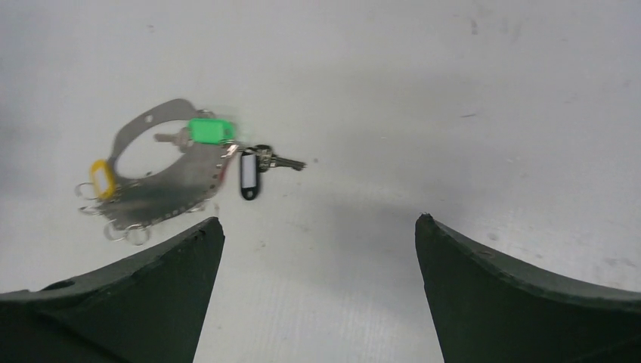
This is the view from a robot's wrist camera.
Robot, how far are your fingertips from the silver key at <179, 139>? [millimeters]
230 millimeters from the fingertips.
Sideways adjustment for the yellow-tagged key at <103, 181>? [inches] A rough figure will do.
Looks like 9 inches to the left.
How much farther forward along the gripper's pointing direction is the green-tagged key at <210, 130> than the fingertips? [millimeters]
About 139 millimeters, forward only.
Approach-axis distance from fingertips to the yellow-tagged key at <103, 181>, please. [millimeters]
146 millimeters in the pointing direction.
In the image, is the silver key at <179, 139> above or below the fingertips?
In the image, the silver key at <179, 139> is above the fingertips.
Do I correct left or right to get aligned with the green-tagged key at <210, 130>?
Hmm, left.
